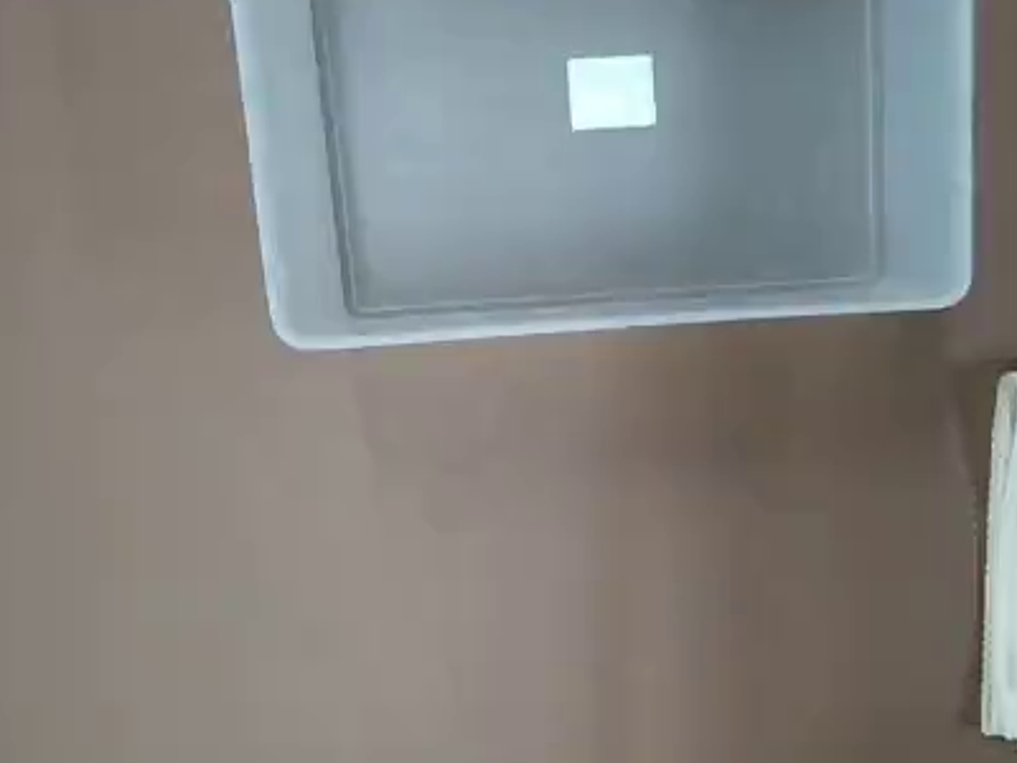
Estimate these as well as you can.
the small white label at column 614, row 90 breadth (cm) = 5
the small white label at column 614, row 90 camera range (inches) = 21
